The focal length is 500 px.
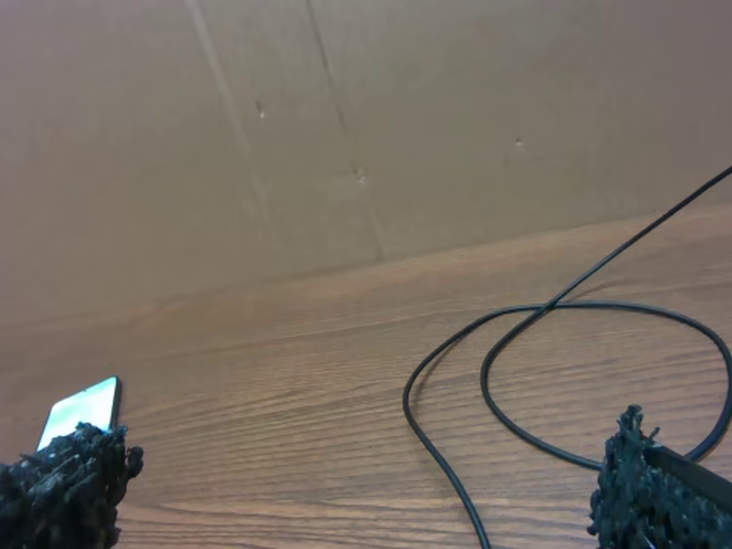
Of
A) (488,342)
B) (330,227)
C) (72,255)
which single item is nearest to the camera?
(488,342)

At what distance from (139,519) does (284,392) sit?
0.493 feet

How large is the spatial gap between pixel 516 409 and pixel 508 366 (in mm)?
50

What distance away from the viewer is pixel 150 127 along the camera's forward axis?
65.4 centimetres

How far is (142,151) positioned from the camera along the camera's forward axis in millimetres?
673

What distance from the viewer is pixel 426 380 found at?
414 mm

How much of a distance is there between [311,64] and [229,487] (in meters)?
0.454

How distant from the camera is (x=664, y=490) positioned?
0.076 meters

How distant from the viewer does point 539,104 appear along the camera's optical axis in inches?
21.24

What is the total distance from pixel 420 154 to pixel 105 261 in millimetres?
521

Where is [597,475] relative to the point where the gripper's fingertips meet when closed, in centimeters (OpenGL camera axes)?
(13.6, -8.4, -19.5)

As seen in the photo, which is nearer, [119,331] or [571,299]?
[571,299]

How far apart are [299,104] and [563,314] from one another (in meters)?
0.387

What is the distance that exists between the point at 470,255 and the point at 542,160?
0.136 meters

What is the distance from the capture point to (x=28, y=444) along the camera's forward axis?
50.9 centimetres

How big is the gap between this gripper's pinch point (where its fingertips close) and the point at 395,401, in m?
0.315

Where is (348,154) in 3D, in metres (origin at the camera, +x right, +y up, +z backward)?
(-0.022, 0.148, -0.613)

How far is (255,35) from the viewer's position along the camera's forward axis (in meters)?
0.573

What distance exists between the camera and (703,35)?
18.85 inches

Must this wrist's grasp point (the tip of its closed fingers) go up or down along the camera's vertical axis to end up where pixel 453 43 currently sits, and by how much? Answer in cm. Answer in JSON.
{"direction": "up", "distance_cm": 28.4}

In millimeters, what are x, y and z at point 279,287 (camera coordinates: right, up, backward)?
(-119, -18, -689)

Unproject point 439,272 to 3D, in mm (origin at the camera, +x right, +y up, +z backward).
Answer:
(88, 3, -589)

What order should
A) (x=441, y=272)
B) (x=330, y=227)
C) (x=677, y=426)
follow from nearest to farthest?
1. (x=677, y=426)
2. (x=441, y=272)
3. (x=330, y=227)

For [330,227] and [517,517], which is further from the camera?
[330,227]

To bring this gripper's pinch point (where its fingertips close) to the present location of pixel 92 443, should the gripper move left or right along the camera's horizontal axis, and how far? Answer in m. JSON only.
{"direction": "left", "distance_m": 0.047}

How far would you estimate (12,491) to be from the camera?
0.217 ft
